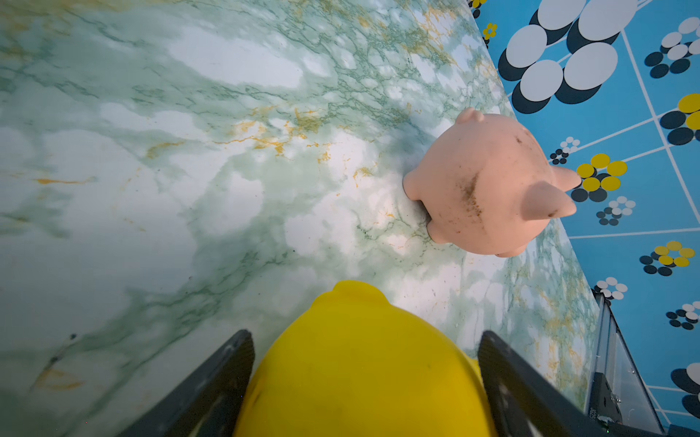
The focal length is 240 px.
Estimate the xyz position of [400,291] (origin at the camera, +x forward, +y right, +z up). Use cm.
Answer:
(18.9, 3.0, -6.2)

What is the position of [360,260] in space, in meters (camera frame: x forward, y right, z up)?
(0.174, -0.001, -0.036)

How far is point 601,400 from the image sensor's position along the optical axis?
37.0cm

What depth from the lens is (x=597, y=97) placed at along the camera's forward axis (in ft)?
1.59

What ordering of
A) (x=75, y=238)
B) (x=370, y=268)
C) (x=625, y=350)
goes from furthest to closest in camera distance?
1. (x=625, y=350)
2. (x=370, y=268)
3. (x=75, y=238)

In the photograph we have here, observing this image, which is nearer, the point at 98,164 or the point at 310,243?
the point at 98,164

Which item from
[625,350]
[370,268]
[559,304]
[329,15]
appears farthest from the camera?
[625,350]

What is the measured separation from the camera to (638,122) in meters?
0.45

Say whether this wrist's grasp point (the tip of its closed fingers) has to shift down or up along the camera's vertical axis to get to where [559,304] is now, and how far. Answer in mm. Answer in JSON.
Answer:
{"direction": "down", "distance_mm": 93}

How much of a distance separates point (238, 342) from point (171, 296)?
45mm

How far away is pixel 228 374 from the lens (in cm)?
8.2

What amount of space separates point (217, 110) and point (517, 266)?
36.8 cm

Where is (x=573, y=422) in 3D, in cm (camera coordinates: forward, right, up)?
(5.6, 4.9, -4.7)

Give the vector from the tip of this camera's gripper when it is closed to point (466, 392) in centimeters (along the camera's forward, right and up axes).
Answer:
(-1.9, 3.3, -0.4)

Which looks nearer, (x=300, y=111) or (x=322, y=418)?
(x=322, y=418)

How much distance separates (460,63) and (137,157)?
16.80 inches

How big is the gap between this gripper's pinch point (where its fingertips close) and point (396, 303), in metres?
0.09

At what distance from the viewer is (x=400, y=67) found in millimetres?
278

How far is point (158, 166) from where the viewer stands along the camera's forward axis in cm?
11.8

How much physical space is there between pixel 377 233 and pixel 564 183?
0.14 m

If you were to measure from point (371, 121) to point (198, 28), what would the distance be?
135 mm

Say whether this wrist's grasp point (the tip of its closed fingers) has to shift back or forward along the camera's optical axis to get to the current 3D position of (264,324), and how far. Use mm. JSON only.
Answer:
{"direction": "forward", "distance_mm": 32}

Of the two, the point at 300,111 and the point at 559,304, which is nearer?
the point at 300,111

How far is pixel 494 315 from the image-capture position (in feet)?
0.85

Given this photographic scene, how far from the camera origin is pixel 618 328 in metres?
0.53

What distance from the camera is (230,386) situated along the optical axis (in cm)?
8.4

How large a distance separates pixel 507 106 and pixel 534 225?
0.41m
